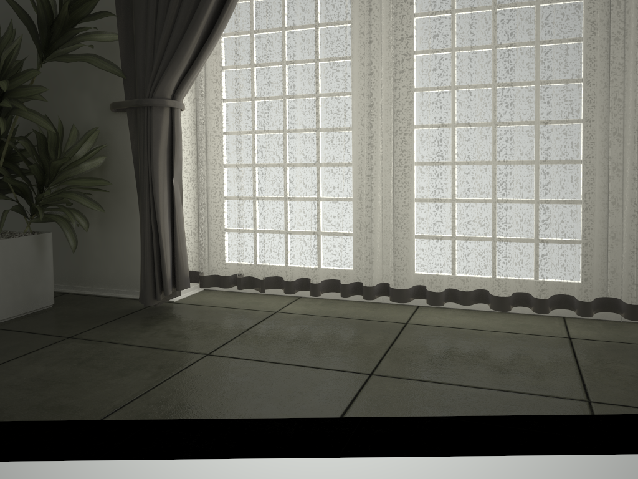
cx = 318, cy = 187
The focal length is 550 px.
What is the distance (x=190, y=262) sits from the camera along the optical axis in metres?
2.65

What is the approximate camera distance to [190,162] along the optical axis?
2.63m

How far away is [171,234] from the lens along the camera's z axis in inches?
93.5

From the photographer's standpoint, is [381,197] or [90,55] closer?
[381,197]

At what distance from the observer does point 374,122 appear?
2.24 m

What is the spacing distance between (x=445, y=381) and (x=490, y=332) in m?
0.55

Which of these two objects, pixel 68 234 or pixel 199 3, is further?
pixel 68 234

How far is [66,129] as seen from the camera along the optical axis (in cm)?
289

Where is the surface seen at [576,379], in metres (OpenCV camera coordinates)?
(0.78, 0.58, 1.66)

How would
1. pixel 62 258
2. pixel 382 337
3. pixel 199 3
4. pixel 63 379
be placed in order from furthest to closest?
pixel 62 258
pixel 199 3
pixel 382 337
pixel 63 379

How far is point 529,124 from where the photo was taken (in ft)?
6.91

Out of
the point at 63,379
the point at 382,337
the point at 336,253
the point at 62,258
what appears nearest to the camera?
the point at 63,379

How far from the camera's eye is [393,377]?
5.57ft

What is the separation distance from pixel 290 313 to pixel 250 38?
4.08 feet

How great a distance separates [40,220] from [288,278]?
4.01ft

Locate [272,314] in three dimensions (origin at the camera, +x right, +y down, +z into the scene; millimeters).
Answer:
(-206, 560, 2436)

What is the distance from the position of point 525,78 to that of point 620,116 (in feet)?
1.19

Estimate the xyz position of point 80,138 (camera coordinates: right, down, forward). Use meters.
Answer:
(-1.24, -0.26, 2.87)

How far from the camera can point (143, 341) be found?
2071 millimetres

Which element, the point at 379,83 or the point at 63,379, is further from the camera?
the point at 379,83

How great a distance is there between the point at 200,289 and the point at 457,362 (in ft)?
5.06

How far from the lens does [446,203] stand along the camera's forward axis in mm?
2149

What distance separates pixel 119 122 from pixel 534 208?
1993 mm
